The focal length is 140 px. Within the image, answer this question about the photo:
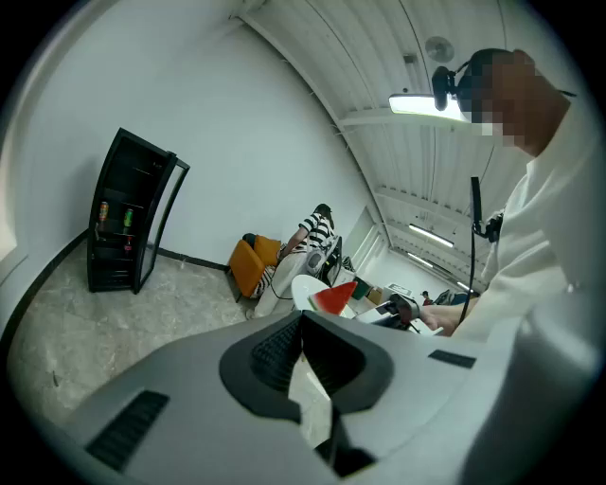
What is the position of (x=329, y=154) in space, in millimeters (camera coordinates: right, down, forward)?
(410, -1396, 2048)

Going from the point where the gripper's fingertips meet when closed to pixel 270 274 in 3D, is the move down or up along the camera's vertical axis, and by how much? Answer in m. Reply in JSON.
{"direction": "down", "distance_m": 0.280}

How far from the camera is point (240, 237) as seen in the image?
178.5 centimetres

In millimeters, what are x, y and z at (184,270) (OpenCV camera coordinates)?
(-1321, 310, 1306)

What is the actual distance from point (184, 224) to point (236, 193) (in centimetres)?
67.8

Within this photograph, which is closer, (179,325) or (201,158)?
(179,325)

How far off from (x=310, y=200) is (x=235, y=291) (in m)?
1.691

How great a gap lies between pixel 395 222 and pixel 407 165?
99.66 inches

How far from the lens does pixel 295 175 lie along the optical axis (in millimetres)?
1890

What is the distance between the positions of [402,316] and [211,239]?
186.8cm

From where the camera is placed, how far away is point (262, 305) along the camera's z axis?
1236 millimetres

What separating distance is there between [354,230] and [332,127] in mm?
2326

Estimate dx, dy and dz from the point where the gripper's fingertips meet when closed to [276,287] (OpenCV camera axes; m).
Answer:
(-0.237, 0.339, 1.094)

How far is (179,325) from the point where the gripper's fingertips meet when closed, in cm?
127.4

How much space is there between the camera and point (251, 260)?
148.1cm

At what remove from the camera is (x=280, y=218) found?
80.41 inches

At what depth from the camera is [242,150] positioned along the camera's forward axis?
4.441 ft

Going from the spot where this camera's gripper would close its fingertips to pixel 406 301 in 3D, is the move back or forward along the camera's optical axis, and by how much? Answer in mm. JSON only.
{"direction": "forward", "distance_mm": 119}

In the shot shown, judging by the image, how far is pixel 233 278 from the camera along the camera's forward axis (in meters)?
1.801

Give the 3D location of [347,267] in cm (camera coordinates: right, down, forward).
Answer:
(108.2, 60.7, 334.5)

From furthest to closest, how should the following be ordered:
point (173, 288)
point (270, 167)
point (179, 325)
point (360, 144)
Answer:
point (360, 144)
point (270, 167)
point (173, 288)
point (179, 325)

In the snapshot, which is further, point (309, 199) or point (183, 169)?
point (309, 199)

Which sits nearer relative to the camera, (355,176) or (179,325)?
(179,325)

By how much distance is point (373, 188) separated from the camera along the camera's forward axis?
2958 mm

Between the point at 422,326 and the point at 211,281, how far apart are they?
5.961 ft

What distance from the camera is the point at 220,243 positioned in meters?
1.646

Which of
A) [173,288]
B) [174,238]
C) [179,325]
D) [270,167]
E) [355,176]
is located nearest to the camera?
[179,325]
